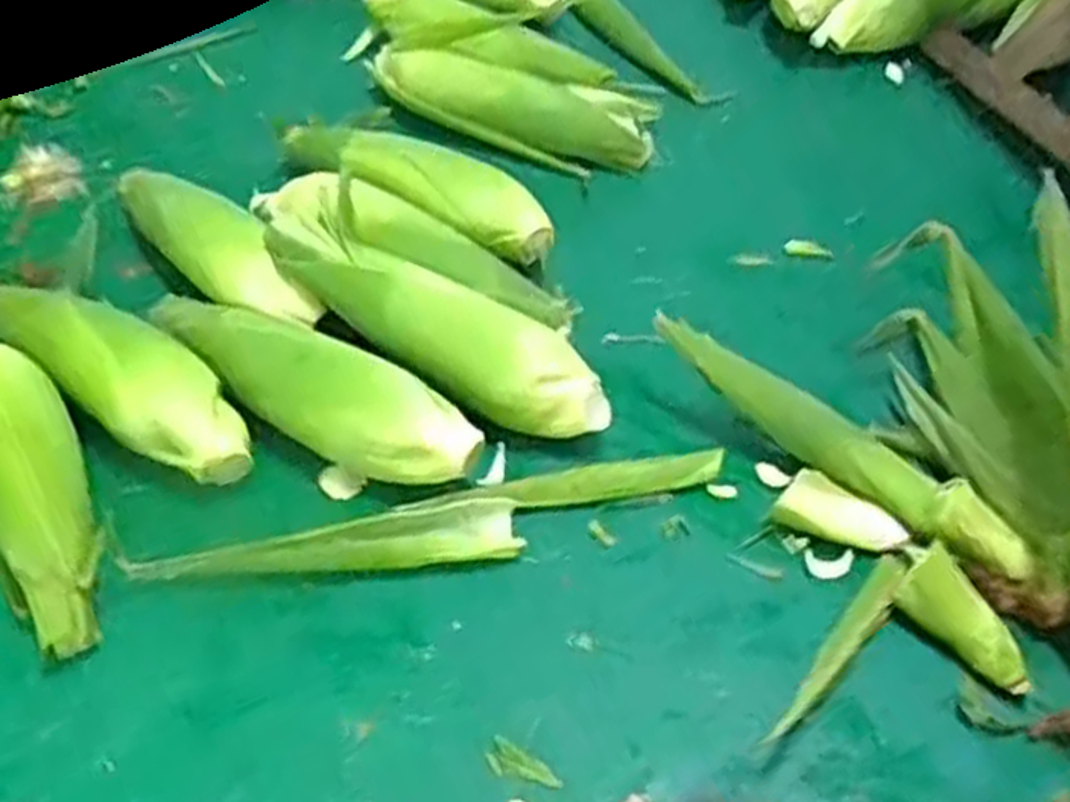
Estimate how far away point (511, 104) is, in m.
0.892
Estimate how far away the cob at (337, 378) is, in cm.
67.8
